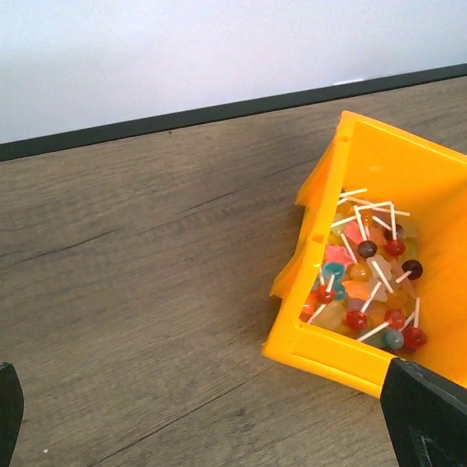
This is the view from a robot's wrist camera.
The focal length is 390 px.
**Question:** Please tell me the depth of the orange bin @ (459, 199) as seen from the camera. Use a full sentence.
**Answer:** The z-distance from the camera to the orange bin is 29.2 cm.

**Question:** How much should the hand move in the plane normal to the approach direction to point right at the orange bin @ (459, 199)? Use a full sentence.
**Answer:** In the end effector's frame, pointing the fingers straight at the orange bin @ (459, 199) calls for a shift of 19.5 cm right and 2.1 cm down.

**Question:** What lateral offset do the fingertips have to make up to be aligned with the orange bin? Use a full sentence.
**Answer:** The TCP must translate sideways to align with the orange bin, by 19.5 cm right.

